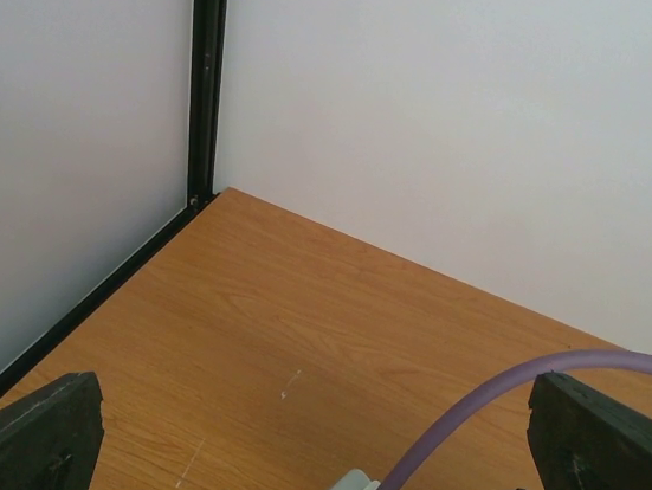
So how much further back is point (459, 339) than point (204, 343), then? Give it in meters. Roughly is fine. 0.09
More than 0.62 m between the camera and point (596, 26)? no
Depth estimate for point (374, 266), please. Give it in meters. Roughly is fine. 0.65
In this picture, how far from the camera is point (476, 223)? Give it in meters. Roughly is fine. 0.60
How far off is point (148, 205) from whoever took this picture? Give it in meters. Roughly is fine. 0.63
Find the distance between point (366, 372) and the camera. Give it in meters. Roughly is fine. 0.51
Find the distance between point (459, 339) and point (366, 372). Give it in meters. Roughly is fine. 0.14
